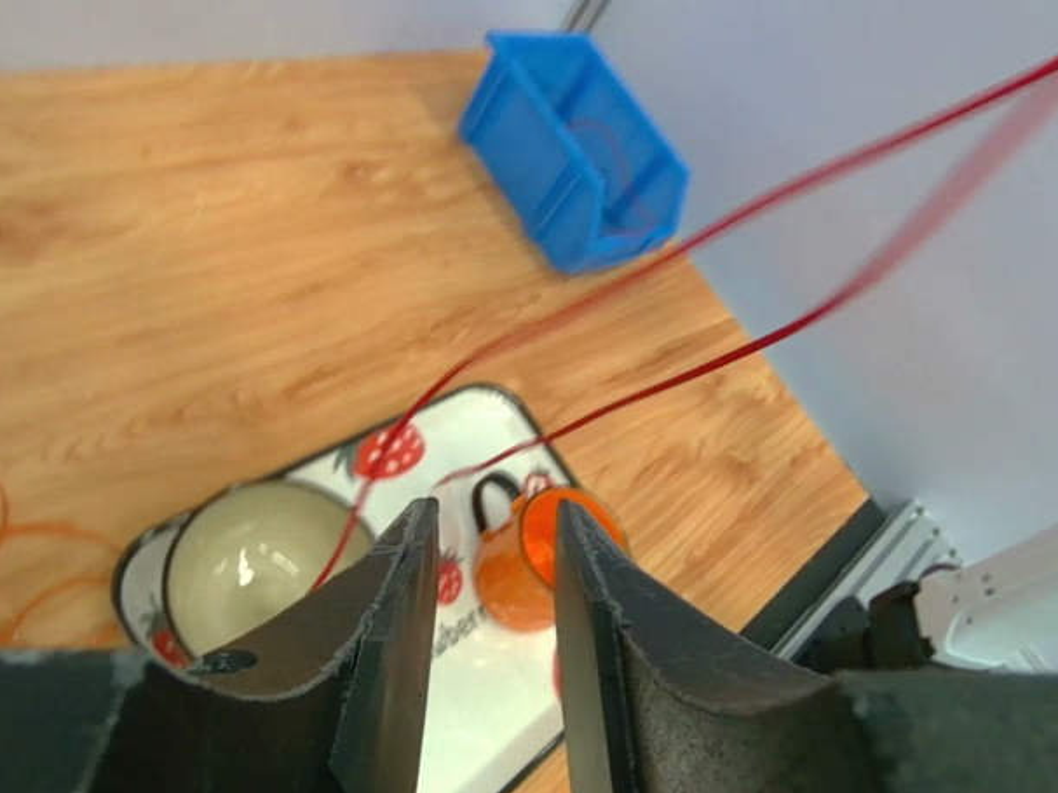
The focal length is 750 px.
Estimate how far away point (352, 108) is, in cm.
76.3
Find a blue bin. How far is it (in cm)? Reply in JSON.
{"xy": [584, 166], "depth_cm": 70.6}
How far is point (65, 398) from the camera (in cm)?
49.8
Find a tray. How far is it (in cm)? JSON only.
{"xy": [492, 727], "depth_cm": 52.3}
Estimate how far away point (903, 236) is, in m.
0.798
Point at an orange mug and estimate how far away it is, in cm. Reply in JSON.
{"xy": [518, 548], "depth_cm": 50.4}
